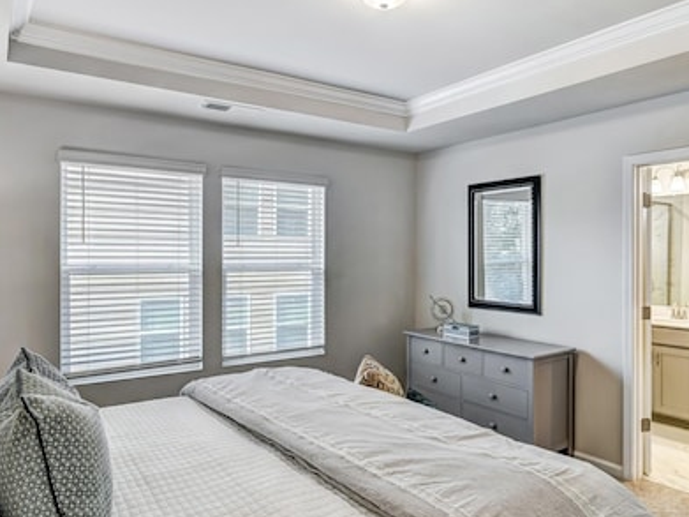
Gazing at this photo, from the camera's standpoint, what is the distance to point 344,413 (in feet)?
7.71

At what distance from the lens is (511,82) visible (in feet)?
11.2

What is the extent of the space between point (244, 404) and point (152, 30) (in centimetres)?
191

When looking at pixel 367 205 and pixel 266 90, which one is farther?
pixel 367 205

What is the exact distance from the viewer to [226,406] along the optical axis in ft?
8.68

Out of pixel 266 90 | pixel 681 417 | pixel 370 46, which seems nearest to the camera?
pixel 370 46

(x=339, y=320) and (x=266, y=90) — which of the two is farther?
(x=339, y=320)

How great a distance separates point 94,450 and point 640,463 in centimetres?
327

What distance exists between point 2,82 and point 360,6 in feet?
6.74

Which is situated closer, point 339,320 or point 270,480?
point 270,480

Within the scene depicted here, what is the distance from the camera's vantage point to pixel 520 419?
362cm

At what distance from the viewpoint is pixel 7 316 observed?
3.55 meters

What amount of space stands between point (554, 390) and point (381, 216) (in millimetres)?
2086

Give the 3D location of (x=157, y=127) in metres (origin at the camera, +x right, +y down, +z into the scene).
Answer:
(-1.23, -0.87, 3.95)

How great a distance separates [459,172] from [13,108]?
3.13 metres

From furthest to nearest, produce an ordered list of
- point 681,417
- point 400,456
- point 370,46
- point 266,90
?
1. point 681,417
2. point 266,90
3. point 370,46
4. point 400,456

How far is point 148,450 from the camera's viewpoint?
2205 mm

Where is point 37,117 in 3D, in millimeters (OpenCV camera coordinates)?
(-1815, -843, 3596)

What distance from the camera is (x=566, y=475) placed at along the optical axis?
172cm

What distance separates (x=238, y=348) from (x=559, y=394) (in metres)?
2.29

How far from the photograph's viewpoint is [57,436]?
149 cm

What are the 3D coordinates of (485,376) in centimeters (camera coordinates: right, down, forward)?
(98, 81, 388)

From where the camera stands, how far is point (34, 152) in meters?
3.60
